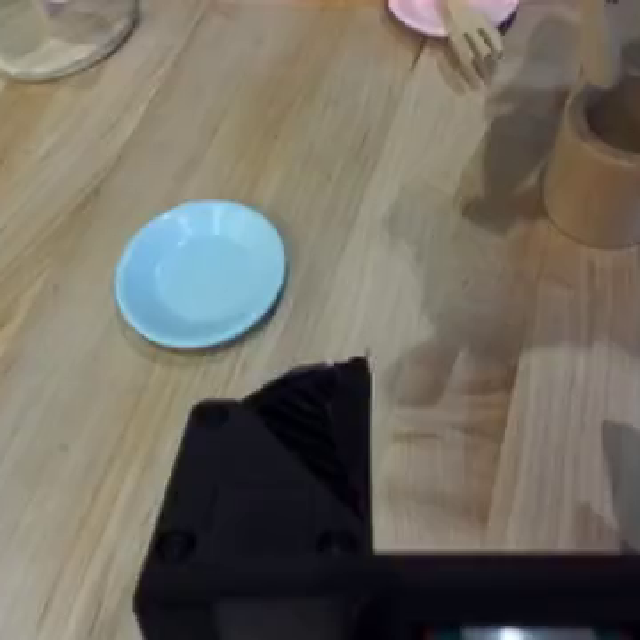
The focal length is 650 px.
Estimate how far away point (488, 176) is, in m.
0.33
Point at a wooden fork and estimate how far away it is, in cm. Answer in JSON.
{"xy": [473, 34], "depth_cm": 35.1}
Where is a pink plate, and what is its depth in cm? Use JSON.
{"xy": [422, 25], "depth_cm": 36.6}
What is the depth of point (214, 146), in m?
0.35
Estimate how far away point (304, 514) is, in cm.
11.5
